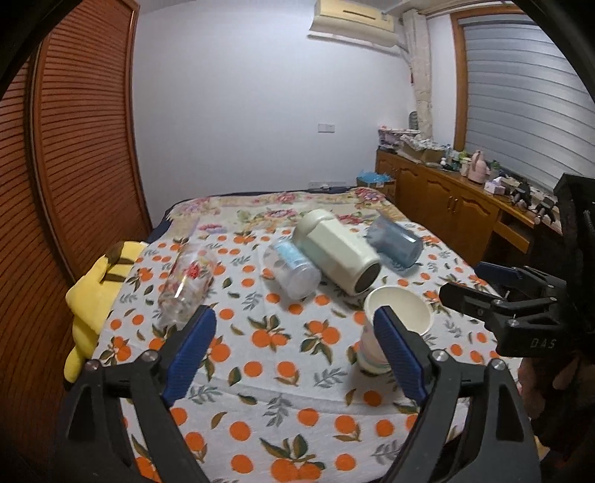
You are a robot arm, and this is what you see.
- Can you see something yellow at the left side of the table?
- Yes, there's something yellow there.
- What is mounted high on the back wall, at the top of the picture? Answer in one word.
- Conditioner
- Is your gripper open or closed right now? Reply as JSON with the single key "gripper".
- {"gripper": "open"}
- how far away is the orange-print cloth at [283, 372] from the camera in this shot
Answer in a sentence.
- The image puts the orange-print cloth at [283, 372] at a depth of 0.225 meters.
- Range to the flowered bedspread at [283, 204]? Answer in a sentence.
- From where the picture was taken, the flowered bedspread at [283, 204] is about 1.355 meters away.
